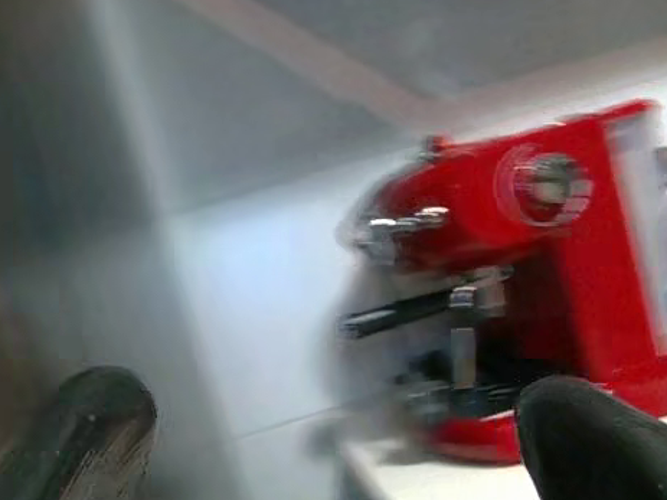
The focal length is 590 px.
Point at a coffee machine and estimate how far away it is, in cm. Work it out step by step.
Position in the image: (535, 224)
Endpoints: (340, 324), (659, 266)
Span in the image = sqrt((659 - 340)^2 + (324 - 266)^2) = 324 px
Real span: about 28.8 cm
Depth = focal length * real span / span in the image = 590 * 28.8 / 324 = 52.4 cm
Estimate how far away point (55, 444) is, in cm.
7.0
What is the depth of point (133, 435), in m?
0.090
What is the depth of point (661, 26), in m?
0.791
